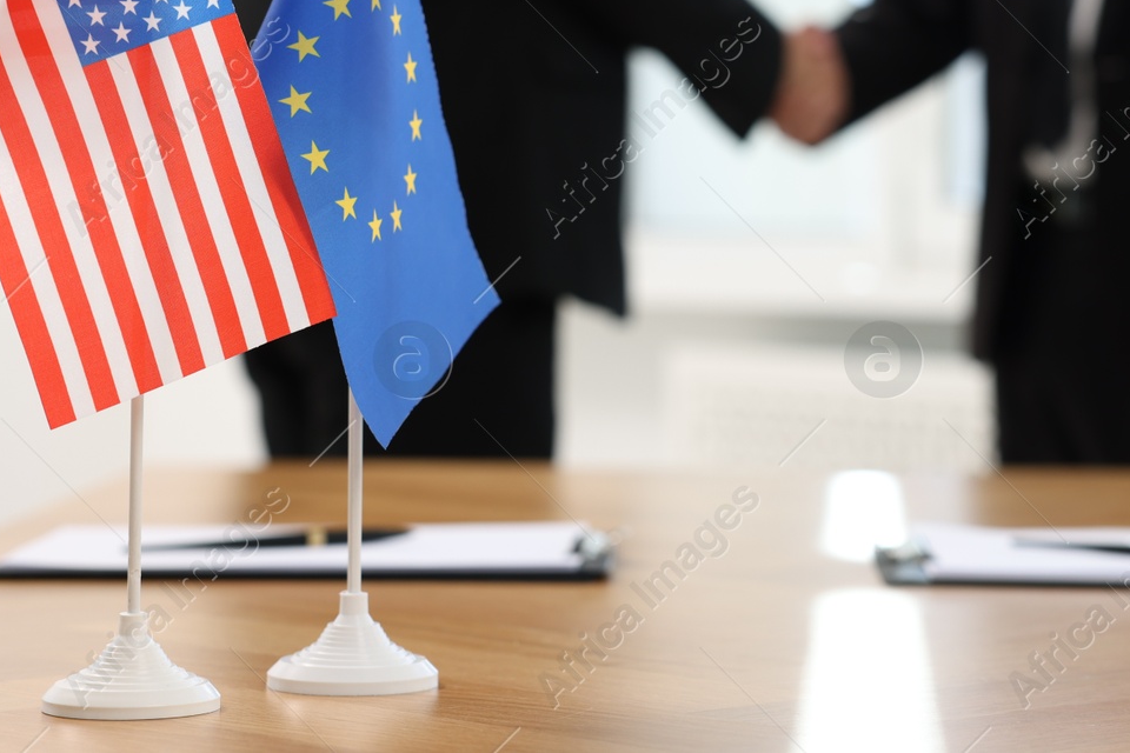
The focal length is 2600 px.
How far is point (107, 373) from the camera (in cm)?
102.3
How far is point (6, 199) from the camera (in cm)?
101.8
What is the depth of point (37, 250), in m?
1.036
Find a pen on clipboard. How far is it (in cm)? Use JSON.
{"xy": [287, 539], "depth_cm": 131.8}
